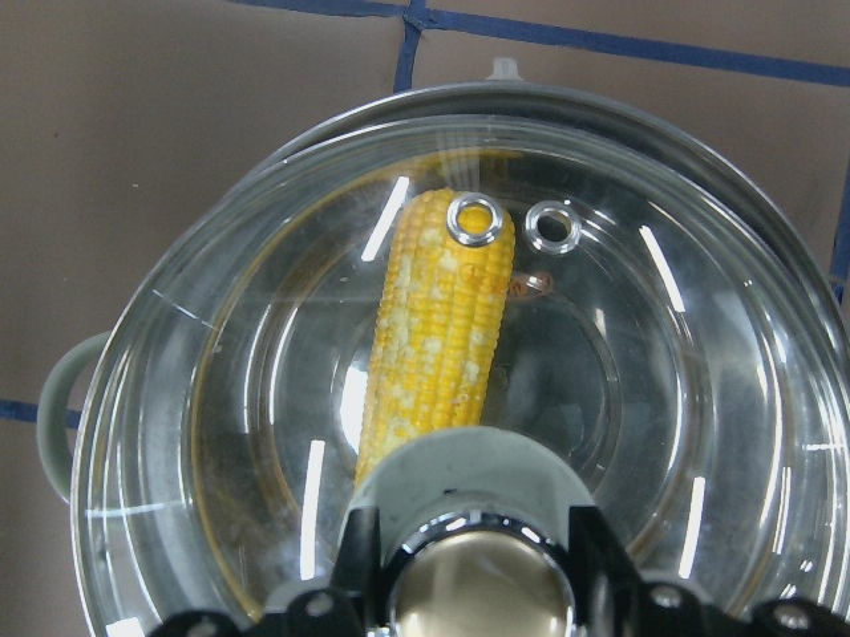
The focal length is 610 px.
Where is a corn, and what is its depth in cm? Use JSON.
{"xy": [445, 333], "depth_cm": 22.9}
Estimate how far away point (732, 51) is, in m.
0.316
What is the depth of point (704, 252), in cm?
21.3
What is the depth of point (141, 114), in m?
0.326
